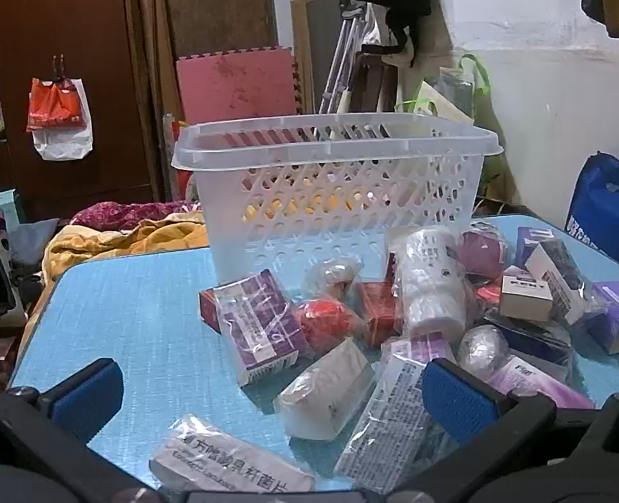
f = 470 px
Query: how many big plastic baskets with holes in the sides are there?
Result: there's just one plastic basket with holes in its sides.
Query: The blue table located at x=141, y=313 and the dark wardrobe located at x=54, y=20: which of them is farther from the lens?
Result: The dark wardrobe lies farther out.
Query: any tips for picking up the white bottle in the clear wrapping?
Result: grip it gently around its body through the plastic, since the loose wrapping could slip.
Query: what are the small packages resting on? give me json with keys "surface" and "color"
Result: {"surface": "table", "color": "light blue"}
Query: In this picture, how far from the camera is the white bottle located at x=431, y=282?
Result: The camera is 28.4 centimetres from the white bottle located at x=431, y=282.
